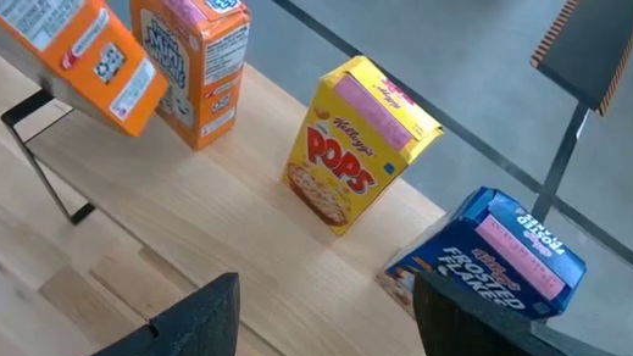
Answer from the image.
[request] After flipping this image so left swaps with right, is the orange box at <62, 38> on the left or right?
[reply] Right
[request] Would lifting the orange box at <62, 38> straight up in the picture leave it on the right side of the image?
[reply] No
